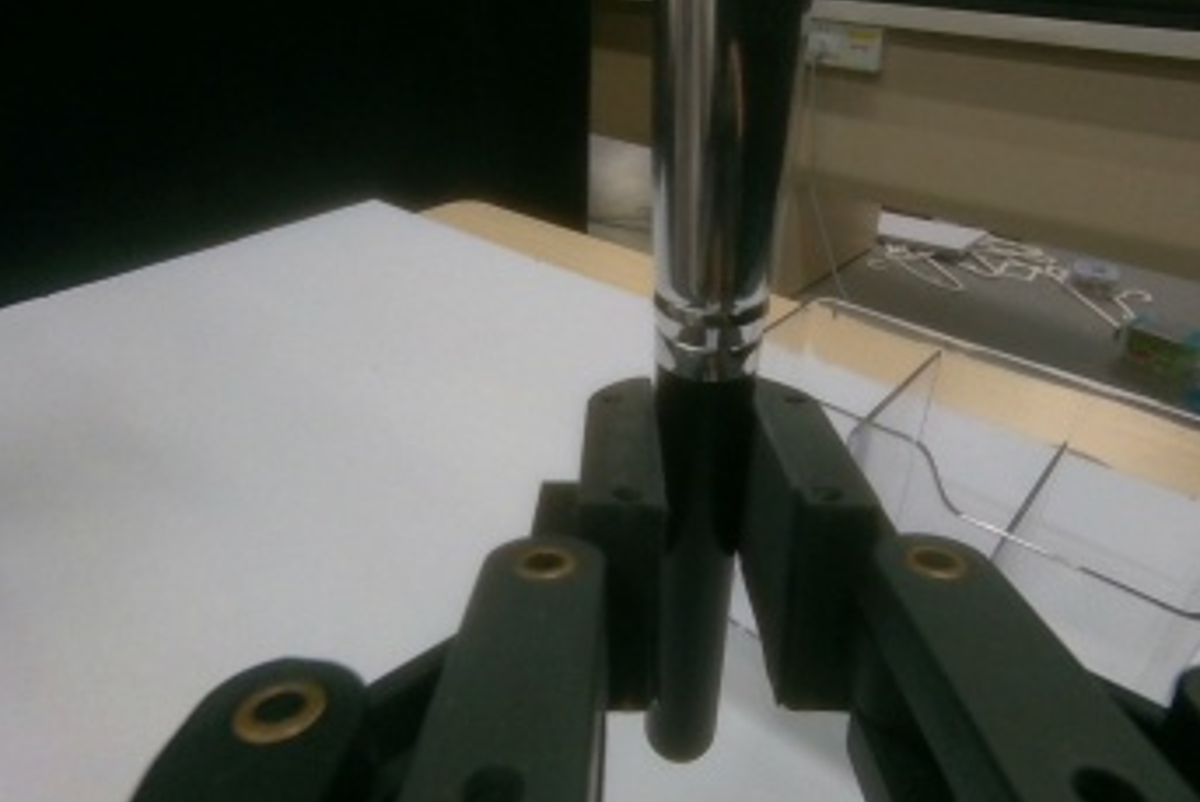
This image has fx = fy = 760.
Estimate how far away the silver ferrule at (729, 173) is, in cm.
6.2
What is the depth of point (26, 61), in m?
0.708
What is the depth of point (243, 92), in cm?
90.4
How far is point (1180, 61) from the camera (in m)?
1.185
